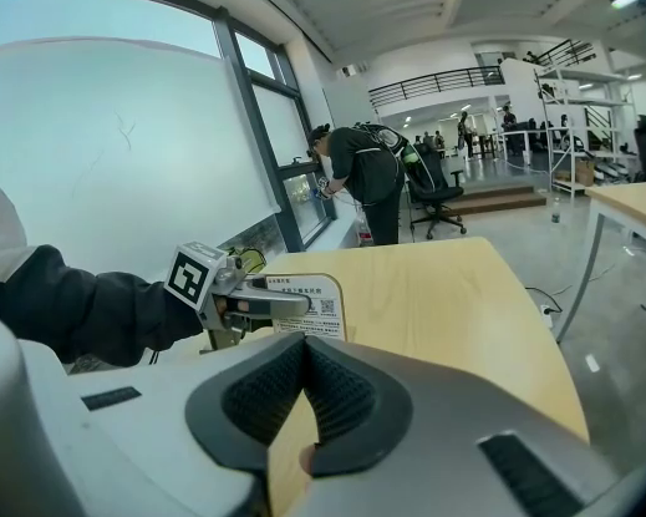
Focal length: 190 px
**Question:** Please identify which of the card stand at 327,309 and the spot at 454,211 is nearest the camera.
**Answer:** card stand at 327,309

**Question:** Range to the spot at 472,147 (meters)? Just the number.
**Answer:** 4.19

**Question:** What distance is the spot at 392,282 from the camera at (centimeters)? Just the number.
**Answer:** 37

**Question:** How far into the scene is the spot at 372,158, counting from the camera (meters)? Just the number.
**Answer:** 1.11

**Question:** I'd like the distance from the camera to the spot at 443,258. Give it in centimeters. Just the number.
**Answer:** 37

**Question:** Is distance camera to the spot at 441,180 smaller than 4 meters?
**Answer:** yep

